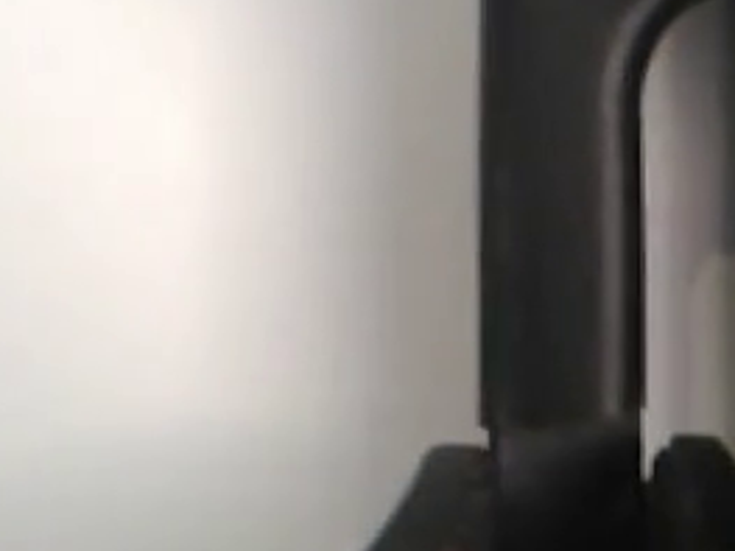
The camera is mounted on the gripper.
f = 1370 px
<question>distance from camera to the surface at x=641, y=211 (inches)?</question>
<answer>4.5 inches</answer>
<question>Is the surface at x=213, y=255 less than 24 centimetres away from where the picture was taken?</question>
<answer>yep</answer>
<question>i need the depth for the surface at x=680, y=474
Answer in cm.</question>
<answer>10.7 centimetres</answer>
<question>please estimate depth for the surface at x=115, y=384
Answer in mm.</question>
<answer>155 millimetres</answer>
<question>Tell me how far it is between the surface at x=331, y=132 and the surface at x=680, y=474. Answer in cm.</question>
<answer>5.9 centimetres</answer>
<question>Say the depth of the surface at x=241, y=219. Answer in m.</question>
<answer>0.151 metres</answer>
